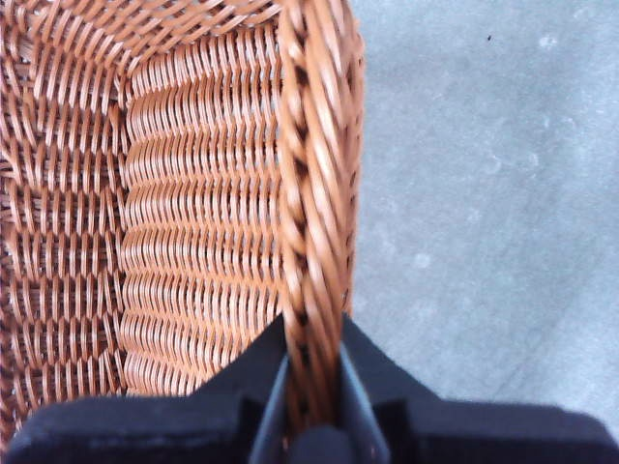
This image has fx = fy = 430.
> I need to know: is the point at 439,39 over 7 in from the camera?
Yes.
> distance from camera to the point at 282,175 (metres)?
0.09 m.
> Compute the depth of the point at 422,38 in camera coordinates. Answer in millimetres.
343 mm.
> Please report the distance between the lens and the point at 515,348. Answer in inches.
11 in.
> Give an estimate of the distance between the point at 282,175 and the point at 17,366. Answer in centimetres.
18 cm.
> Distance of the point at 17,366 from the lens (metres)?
0.20 m.
